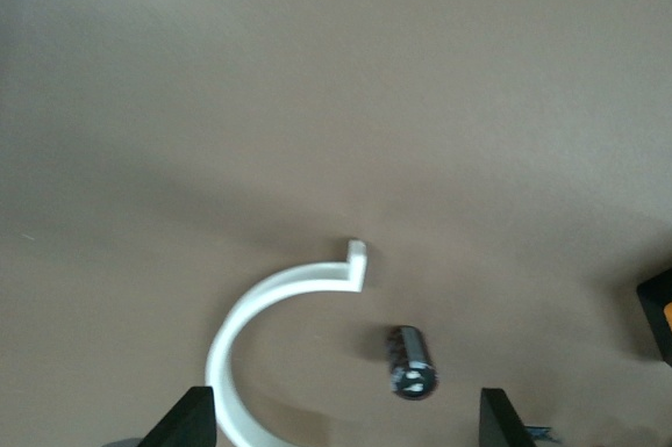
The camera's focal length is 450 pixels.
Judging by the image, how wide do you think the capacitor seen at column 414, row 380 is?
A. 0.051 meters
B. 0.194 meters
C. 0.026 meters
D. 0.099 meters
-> C.
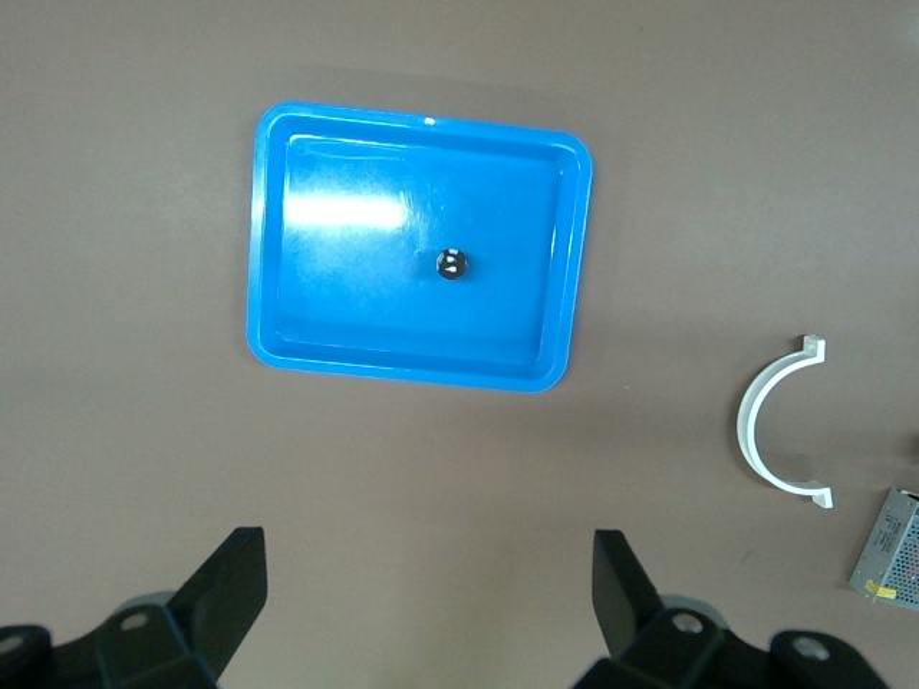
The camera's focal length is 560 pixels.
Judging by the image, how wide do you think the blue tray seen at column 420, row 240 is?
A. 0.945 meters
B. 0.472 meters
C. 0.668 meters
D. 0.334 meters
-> D.
